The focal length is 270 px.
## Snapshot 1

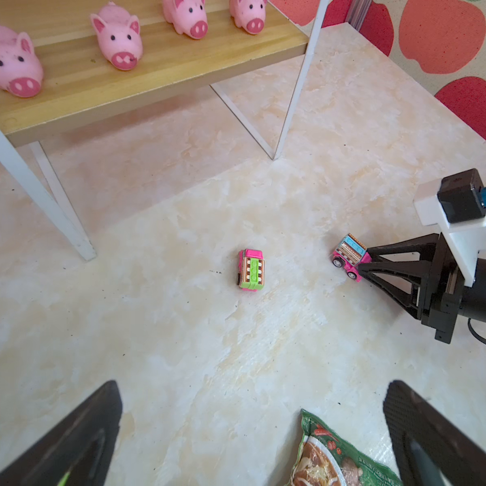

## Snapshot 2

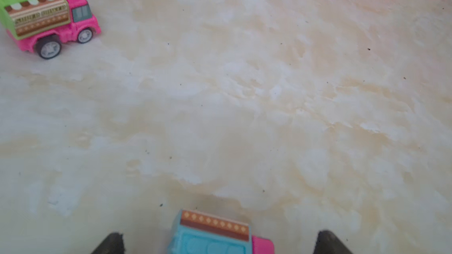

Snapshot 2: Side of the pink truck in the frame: left.
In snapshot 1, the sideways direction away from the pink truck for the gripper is left.
